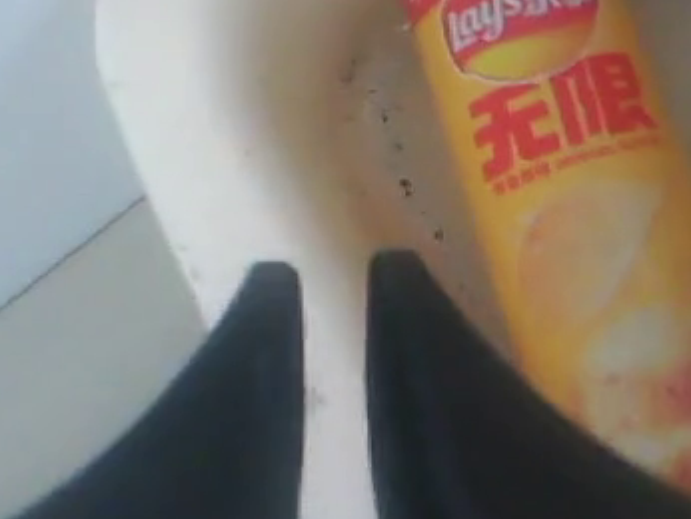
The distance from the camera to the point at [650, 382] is 10.0 inches.
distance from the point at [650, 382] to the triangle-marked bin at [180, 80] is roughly 5.9 inches
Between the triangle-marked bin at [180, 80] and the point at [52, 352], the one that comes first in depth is the triangle-marked bin at [180, 80].
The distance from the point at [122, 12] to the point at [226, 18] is 1.5 inches.
